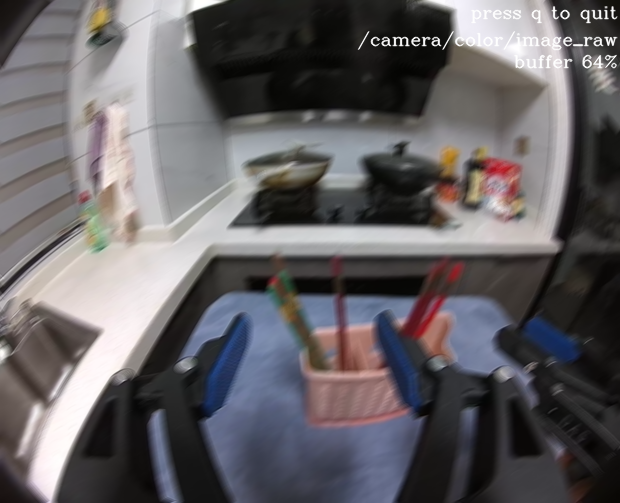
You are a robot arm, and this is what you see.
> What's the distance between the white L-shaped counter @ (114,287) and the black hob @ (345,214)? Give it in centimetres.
The estimated distance from the black hob @ (345,214) to the white L-shaped counter @ (114,287) is 73 centimeters.
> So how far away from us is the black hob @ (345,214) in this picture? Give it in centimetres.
The z-distance from the camera to the black hob @ (345,214) is 79 centimeters.
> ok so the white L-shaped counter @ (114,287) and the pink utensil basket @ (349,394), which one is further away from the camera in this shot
From the camera's viewpoint, the farther of the white L-shaped counter @ (114,287) and the pink utensil basket @ (349,394) is the white L-shaped counter.
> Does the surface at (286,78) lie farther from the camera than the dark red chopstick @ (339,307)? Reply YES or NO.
YES
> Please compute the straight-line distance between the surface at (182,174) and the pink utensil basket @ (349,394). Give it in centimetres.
As the crow flies, the surface at (182,174) to the pink utensil basket @ (349,394) is 77 centimeters.
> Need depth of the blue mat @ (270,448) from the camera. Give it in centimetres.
The blue mat @ (270,448) lies at roughly 24 centimeters from the camera.
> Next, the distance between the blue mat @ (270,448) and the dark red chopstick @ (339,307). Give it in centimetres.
distance from the blue mat @ (270,448) to the dark red chopstick @ (339,307) is roughly 22 centimeters
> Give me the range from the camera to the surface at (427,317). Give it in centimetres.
The surface at (427,317) sits 24 centimeters from the camera.
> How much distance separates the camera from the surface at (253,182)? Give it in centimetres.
The distance from the camera to the surface at (253,182) is 113 centimeters.
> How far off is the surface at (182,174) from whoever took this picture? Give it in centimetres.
Along the camera's viewing axis, the surface at (182,174) is 69 centimeters out.
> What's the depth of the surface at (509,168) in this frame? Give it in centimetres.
From where the picture was taken, the surface at (509,168) is about 71 centimeters away.
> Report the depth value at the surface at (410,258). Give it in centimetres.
In camera coordinates, the surface at (410,258) has a depth of 65 centimeters.
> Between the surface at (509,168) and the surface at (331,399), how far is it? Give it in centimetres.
In the real scene, the surface at (331,399) and the surface at (509,168) are separated by 108 centimeters, point to point.
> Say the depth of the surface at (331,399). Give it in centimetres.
The camera sees the surface at (331,399) at a depth of 23 centimeters.
